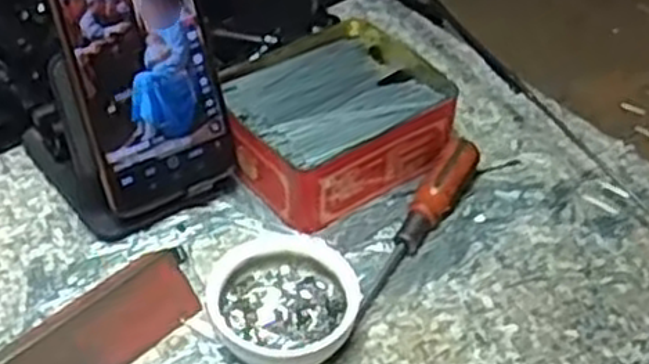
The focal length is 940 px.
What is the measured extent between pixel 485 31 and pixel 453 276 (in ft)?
0.966

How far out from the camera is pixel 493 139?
594 mm

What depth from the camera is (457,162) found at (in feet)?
1.759

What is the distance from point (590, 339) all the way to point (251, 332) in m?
0.171

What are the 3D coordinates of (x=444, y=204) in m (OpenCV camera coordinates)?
(0.067, 0.012, 0.523)

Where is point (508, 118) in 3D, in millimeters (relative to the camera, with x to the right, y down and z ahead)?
(118, -41, 608)

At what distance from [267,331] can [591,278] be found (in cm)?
17.9

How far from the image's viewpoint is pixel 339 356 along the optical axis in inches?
18.23

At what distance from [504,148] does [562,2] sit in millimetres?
234

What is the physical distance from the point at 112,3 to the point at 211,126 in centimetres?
8.9

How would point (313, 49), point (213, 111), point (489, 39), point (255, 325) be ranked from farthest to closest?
point (489, 39) > point (313, 49) > point (213, 111) > point (255, 325)

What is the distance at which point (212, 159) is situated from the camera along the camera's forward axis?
1.722ft

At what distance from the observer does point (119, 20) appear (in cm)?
47.5

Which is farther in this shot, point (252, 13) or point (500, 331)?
point (252, 13)

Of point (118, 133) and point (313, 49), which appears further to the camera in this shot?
point (313, 49)

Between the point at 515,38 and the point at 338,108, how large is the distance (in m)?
0.240

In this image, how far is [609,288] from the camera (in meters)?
0.504

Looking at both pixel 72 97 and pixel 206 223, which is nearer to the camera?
pixel 72 97

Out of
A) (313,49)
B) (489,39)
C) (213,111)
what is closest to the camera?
(213,111)

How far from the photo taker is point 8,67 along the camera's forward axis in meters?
0.565

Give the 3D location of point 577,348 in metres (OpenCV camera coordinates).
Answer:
(0.126, 0.083, 0.474)

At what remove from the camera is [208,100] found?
51.5 centimetres

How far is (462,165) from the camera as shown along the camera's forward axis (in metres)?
0.538
